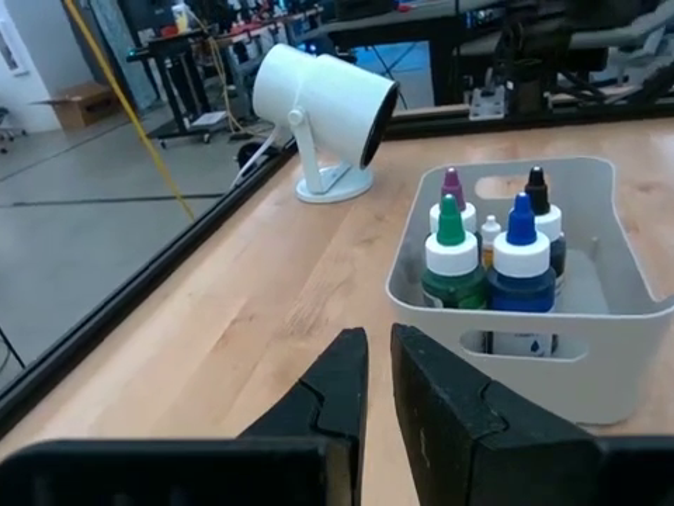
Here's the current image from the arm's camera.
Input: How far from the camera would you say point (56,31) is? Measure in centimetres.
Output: 498.9 centimetres
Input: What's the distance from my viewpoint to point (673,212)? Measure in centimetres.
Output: 42.1 centimetres
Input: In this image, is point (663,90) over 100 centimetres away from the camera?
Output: No
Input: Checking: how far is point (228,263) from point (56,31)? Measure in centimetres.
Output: 594.7 centimetres
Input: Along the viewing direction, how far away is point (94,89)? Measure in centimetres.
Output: 523.3 centimetres
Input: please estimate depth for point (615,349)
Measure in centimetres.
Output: 21.4 centimetres
